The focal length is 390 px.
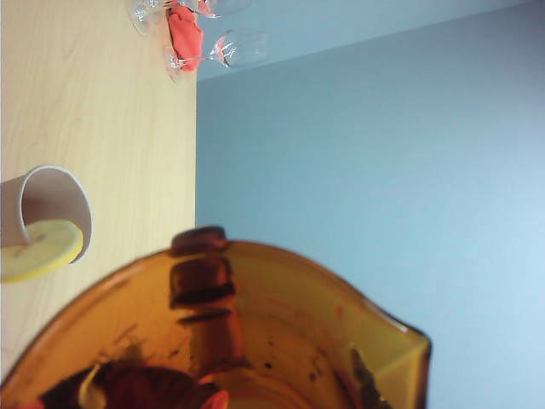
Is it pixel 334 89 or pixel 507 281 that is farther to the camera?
pixel 334 89

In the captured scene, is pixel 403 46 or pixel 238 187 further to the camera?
pixel 403 46

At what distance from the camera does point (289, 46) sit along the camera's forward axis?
242.4cm

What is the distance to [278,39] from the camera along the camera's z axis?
2372mm

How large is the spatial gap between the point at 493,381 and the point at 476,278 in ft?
1.32

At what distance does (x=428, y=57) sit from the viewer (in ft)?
7.41

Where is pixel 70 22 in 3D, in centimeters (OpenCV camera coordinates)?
(-26.3, -22.9, 49.3)

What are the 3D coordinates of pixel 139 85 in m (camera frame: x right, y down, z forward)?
(-0.230, -0.196, 0.647)

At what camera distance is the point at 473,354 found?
60.67 inches

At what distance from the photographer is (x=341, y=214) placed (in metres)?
1.92

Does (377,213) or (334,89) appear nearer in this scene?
(377,213)

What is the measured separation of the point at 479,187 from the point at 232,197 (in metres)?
1.23

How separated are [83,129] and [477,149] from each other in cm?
191.2

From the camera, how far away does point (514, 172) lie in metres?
1.83

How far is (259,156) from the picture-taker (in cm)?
220.5

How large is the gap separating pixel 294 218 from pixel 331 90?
859 mm

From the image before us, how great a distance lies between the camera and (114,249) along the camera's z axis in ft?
1.65
